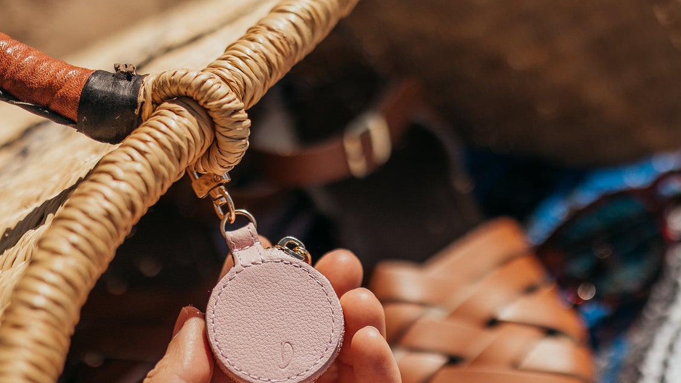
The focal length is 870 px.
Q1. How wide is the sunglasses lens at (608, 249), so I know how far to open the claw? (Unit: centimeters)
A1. That'd be about 4.7 centimeters.

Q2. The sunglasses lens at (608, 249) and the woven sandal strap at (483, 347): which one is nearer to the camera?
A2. The woven sandal strap.

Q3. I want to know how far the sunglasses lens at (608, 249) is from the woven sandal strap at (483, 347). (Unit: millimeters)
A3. The distance is about 110 millimeters.

